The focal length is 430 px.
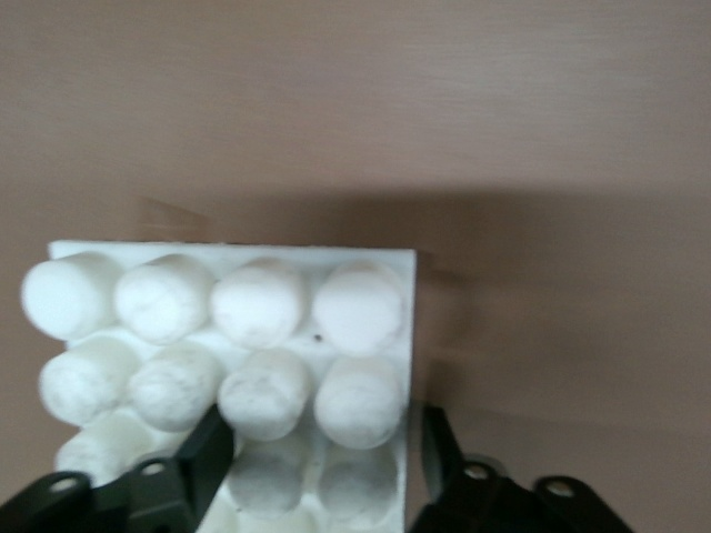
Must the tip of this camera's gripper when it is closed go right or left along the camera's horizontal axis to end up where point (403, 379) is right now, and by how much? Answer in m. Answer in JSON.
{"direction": "right", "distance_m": 0.025}

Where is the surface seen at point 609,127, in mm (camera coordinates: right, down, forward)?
(68, -38, 116)

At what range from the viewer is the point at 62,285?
13.2cm

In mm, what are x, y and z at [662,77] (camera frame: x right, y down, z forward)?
(79, -49, 110)

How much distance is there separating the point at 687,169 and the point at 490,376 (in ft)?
0.265

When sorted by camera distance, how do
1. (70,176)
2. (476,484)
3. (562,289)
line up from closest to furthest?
(476,484) < (562,289) < (70,176)

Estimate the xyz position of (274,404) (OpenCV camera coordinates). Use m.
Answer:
(-0.025, 0.041, 0.130)

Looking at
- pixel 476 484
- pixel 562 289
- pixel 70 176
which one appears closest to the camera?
pixel 476 484

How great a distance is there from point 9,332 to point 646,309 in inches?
9.66

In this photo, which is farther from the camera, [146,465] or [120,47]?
[120,47]

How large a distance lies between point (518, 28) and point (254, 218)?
9.7cm

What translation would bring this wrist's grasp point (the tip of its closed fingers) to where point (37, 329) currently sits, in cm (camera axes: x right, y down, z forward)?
(-12.7, -3.4, 1.9)

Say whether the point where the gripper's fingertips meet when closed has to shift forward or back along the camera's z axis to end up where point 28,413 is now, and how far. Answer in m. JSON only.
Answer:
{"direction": "forward", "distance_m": 0.031}

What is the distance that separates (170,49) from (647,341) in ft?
0.574

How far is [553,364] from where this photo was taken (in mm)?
134

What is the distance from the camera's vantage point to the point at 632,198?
118mm

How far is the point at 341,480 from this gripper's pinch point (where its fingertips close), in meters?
0.031

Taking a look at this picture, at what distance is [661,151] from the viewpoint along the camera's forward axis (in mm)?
114

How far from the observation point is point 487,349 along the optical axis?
0.454 feet

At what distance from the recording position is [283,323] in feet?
0.416

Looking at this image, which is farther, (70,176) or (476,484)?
(70,176)

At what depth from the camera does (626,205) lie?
0.390 feet

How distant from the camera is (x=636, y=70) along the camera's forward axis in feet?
0.365

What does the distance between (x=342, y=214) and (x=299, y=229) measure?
1.6 centimetres

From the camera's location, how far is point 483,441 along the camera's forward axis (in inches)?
5.74

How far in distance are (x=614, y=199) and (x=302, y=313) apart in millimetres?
96

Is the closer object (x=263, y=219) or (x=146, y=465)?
(x=146, y=465)
